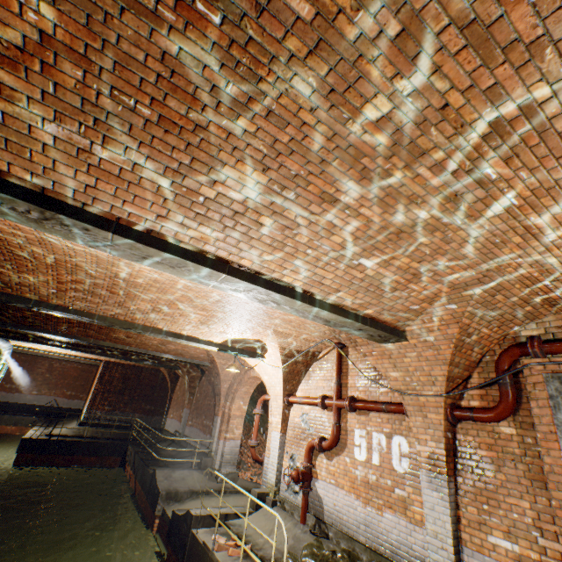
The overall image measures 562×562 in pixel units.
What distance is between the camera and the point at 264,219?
286cm

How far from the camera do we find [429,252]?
3215mm

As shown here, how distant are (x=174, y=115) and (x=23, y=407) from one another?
31.4 meters

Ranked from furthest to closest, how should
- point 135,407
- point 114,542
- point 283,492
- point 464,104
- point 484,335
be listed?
1. point 135,407
2. point 114,542
3. point 283,492
4. point 484,335
5. point 464,104

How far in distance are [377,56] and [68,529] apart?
2191cm

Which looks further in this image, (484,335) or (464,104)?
(484,335)

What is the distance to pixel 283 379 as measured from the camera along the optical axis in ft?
28.6

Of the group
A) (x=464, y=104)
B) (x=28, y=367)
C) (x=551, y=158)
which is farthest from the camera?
(x=28, y=367)

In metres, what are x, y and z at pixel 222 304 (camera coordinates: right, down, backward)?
(-1.24, 0.49, -5.97)

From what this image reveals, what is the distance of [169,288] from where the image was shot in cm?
550

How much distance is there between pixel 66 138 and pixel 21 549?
2029cm

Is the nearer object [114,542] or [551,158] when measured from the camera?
[551,158]

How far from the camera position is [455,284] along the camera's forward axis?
3770mm

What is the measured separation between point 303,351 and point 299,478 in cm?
314

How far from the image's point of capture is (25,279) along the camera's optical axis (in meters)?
5.62

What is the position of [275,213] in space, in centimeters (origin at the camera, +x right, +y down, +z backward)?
(-6, -67, -279)

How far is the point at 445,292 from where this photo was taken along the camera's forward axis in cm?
397

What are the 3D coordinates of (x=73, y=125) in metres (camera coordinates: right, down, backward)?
(-1.54, -1.16, -2.09)

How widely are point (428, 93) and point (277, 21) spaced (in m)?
0.98

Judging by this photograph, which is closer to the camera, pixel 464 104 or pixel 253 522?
pixel 464 104

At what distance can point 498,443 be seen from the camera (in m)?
4.38

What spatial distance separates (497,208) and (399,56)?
1698 millimetres

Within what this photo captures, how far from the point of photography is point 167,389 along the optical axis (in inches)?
807
